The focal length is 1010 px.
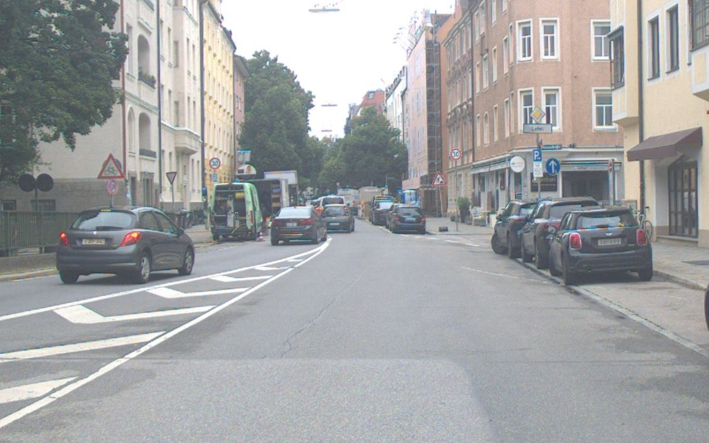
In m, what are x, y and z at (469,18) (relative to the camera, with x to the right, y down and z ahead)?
(8.06, -13.56, 69.98)

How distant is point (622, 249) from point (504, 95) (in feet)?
128

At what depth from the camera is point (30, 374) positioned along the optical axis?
961 cm

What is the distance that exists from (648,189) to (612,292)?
54.0ft

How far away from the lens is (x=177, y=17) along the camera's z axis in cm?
6301

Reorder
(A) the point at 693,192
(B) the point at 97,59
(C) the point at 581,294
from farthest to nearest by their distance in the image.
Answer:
(B) the point at 97,59 > (A) the point at 693,192 > (C) the point at 581,294

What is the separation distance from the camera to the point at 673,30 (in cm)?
3049

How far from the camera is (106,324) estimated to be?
13.6m

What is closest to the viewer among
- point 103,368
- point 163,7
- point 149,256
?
point 103,368

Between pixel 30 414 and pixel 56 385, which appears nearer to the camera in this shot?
pixel 30 414

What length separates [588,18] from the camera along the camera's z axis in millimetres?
51076

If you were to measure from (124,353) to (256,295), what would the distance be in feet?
22.8

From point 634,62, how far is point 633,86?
0.76m

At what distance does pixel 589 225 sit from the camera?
19.4 m

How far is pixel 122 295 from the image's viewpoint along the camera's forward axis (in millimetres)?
17953

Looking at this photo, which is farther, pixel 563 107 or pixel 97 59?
pixel 563 107

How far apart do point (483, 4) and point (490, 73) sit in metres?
4.52

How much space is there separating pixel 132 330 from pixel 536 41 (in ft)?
134

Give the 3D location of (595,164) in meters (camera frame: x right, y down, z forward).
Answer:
(12.37, -2.78, 51.03)

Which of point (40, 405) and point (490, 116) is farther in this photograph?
point (490, 116)

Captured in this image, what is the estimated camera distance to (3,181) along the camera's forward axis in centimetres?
3716

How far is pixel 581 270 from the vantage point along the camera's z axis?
18.9m

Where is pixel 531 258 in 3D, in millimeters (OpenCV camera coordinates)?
(4757, 958, 26901)
